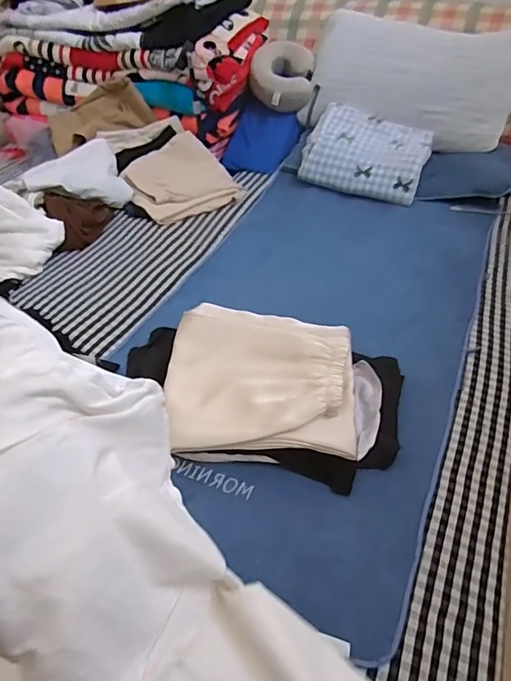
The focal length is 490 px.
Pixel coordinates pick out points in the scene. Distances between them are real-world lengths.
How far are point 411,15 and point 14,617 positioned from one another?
6.859 ft

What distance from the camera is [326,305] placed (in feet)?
3.875

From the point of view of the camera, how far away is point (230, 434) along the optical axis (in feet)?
2.540

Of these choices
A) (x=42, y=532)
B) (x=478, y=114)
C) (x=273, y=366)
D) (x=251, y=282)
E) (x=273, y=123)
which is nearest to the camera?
(x=42, y=532)

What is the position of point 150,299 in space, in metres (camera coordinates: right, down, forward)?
(-0.251, -0.097, 1.178)

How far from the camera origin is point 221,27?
1.676m

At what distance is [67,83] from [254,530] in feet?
5.749

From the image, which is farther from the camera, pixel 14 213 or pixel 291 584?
pixel 14 213

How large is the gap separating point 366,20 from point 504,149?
62.5 centimetres

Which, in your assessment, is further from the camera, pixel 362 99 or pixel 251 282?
pixel 362 99

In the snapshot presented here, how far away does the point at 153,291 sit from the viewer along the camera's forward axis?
3.944ft

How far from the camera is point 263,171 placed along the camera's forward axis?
1705mm

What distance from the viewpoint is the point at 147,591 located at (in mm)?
303

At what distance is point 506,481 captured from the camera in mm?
831

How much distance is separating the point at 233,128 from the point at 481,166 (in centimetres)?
84.5

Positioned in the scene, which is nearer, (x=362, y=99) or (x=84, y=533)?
(x=84, y=533)

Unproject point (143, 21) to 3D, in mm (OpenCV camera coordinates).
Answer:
(-353, -991, 1596)

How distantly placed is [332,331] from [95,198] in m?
0.904

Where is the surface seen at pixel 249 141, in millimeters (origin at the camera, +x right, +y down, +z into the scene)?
(-25, -699, 1790)

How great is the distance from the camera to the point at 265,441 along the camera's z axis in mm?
770

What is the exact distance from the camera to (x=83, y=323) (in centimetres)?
108.8

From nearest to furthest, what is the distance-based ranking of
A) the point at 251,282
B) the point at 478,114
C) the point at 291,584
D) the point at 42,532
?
1. the point at 42,532
2. the point at 291,584
3. the point at 251,282
4. the point at 478,114

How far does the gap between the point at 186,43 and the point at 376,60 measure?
60.9 cm
